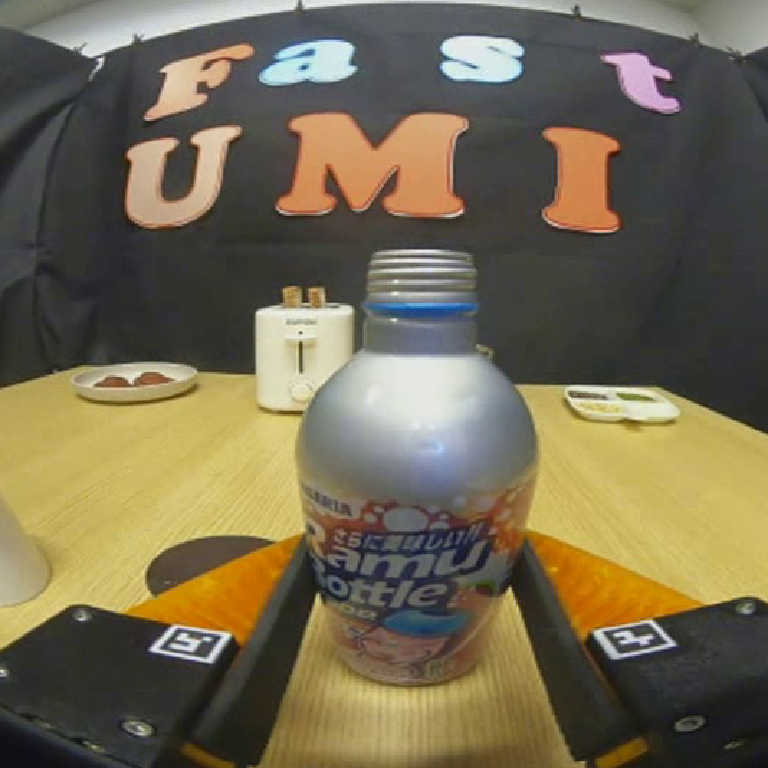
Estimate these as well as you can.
Taking x to grow rightward, would the offset dx = x_centre - x_object for the flat white tray at (622, 403) be negative or positive? Answer: negative
Which would a lidar pulse from the camera bounce back from sooner: the silver bottle at (417, 475) or the white toaster? Answer: the silver bottle
Were both items moved onto the same ray from the camera without changing their distances, which would be the occluder, the silver bottle at (417, 475) or the white toaster? Answer: the silver bottle
Starting a slow upward pan at the bottom of the picture, which would a viewer see before the other: the white toaster or the silver bottle at (417, 475)? Answer: the silver bottle
